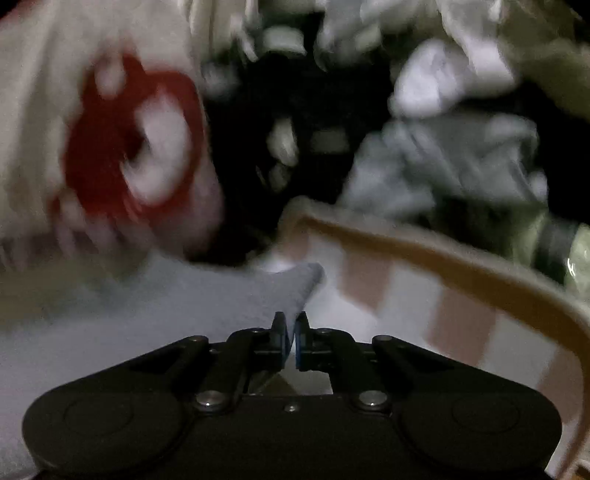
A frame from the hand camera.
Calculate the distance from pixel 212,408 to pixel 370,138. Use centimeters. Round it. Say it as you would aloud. Thirty-one centimetres.
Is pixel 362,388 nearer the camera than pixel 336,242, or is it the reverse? Pixel 362,388.
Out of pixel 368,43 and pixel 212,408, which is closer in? Pixel 212,408.
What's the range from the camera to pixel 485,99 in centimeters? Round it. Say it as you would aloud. Seventeen centimetres.
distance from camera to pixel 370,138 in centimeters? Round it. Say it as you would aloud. Twenty-eight centimetres.
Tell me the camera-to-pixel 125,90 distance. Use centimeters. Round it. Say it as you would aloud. Twenty-two centimetres.
